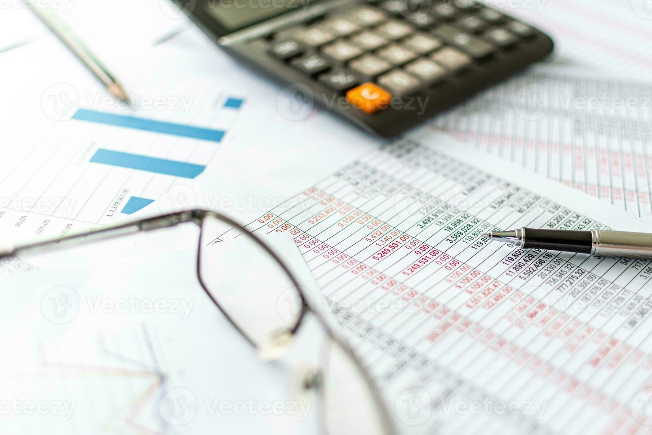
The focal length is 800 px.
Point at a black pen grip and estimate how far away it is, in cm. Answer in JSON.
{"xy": [559, 240], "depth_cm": 30.3}
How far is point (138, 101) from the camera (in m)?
0.381
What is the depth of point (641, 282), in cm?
29.9
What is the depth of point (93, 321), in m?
0.284
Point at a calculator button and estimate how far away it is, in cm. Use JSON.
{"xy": [464, 41], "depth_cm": 39.4}
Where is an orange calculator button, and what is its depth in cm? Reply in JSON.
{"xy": [369, 98], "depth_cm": 35.7}
